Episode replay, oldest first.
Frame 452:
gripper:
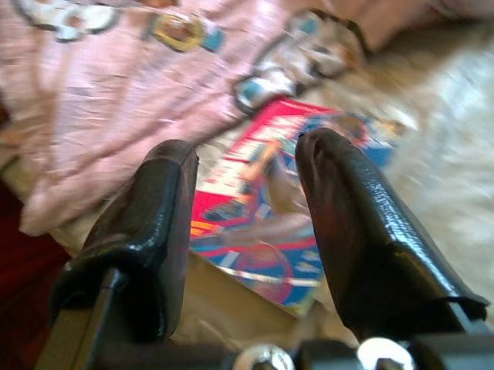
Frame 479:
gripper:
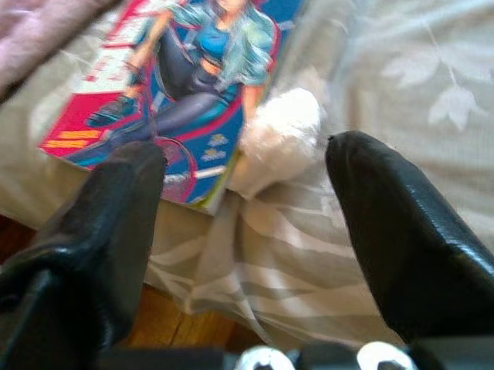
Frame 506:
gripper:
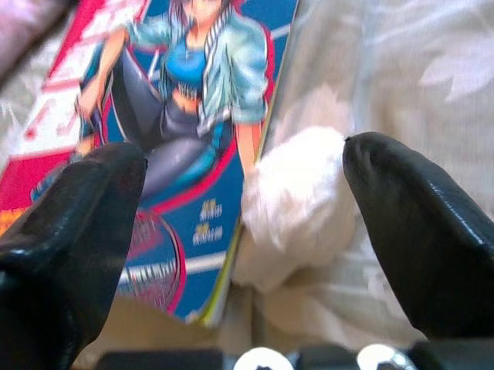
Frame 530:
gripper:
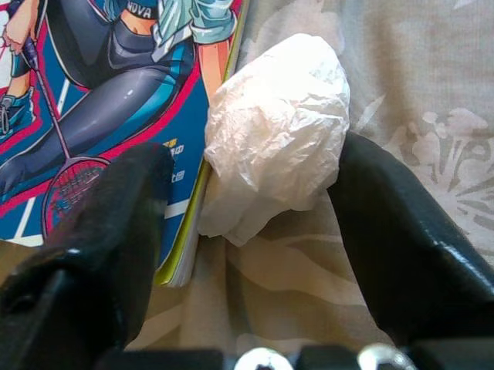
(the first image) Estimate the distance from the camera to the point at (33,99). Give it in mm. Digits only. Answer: 402
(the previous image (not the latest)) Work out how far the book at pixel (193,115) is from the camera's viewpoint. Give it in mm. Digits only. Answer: 159
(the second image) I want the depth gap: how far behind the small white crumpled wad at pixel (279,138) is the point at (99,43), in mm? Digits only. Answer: 97
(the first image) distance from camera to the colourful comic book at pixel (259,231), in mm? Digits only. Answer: 276
